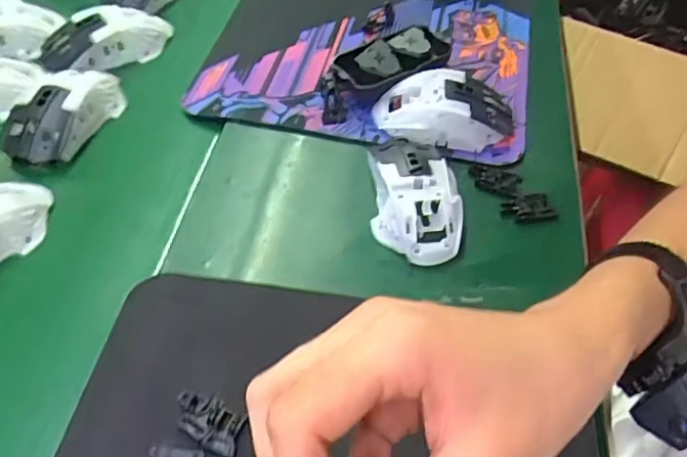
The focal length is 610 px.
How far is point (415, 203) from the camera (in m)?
0.438
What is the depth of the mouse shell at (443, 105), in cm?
51.1
